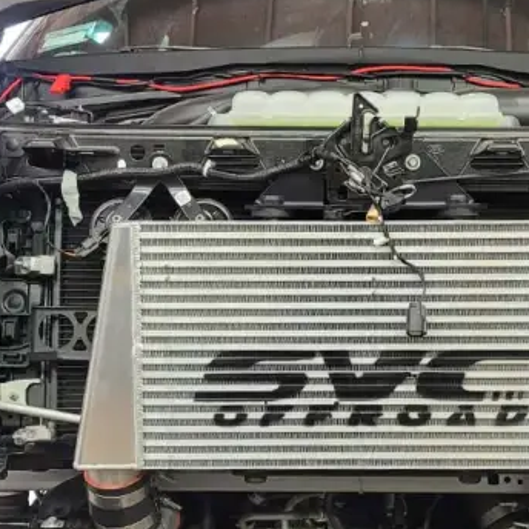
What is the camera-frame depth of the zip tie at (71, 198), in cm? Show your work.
Opposite edges: (66, 169), (75, 226)
Physical span parallel to the image plane ≈ 11.7 cm
Span in pixels = sqrt((75 - 66)^2 + (226 - 169)^2) = 58 px
Focal length ≈ 830 px
Distance from the camera = focal length * physical span / span in pixels = 830 * 11.7 / 58 = 167.4 cm
